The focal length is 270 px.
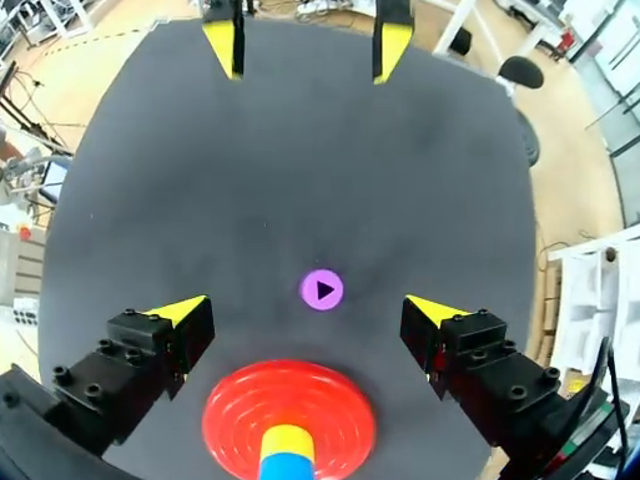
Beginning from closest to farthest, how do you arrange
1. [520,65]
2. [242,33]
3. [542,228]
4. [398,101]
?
[242,33], [398,101], [520,65], [542,228]

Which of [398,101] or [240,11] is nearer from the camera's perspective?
[240,11]

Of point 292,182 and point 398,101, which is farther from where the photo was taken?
point 398,101

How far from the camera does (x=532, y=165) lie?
789mm

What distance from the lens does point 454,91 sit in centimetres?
30.3

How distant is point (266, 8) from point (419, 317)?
1.91 meters

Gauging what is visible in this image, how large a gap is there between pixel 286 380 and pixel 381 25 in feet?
0.90

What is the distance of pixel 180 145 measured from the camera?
0.26 meters

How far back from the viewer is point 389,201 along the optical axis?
0.27 meters

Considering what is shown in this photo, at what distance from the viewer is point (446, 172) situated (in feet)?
0.91

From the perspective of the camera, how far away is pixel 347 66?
0.29 m

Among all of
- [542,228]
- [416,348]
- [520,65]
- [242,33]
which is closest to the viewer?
[416,348]

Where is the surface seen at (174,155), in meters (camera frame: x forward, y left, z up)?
(0.258, 0.168, 0.093)

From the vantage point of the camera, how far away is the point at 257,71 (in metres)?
0.28

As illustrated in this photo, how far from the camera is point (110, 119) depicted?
259mm

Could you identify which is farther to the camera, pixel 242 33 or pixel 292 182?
pixel 292 182

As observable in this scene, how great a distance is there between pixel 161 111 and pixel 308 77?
19.8cm

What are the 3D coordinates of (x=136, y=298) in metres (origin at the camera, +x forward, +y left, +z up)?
(0.229, 0.195, -0.069)

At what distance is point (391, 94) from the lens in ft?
0.96

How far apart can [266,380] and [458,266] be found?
0.22 meters

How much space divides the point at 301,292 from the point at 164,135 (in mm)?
244

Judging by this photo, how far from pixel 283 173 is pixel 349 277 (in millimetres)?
123

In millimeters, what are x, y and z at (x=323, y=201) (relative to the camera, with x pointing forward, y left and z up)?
(261, -4, 38)
